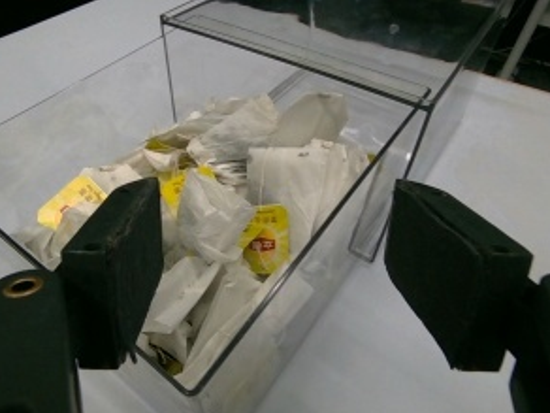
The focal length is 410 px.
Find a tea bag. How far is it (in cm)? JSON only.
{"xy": [217, 214], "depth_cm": 15.7}
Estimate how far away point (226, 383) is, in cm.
12.1
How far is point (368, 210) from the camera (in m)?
0.186
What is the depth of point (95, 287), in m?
0.069
